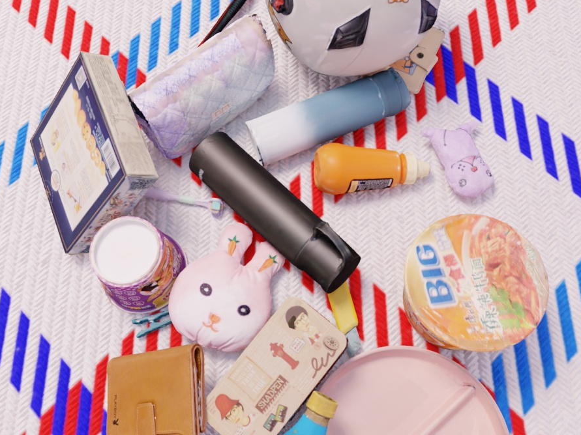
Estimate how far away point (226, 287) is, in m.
0.698
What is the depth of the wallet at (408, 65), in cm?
85.1
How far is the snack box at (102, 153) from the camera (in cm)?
73.6
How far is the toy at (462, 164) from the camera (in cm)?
78.0
